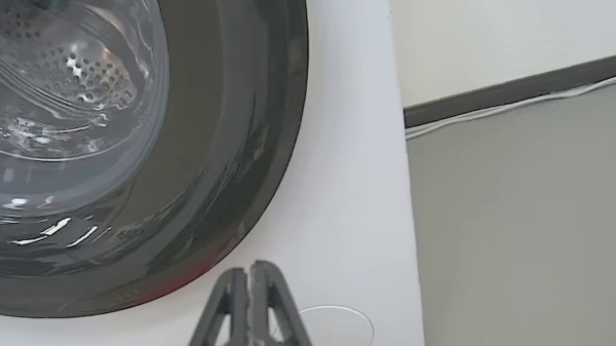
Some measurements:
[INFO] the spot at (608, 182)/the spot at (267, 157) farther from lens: the spot at (608, 182)
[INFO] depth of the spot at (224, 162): 36cm
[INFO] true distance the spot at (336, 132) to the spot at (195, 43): 14cm
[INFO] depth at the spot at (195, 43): 31cm
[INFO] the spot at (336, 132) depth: 40cm
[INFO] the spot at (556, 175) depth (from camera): 74cm
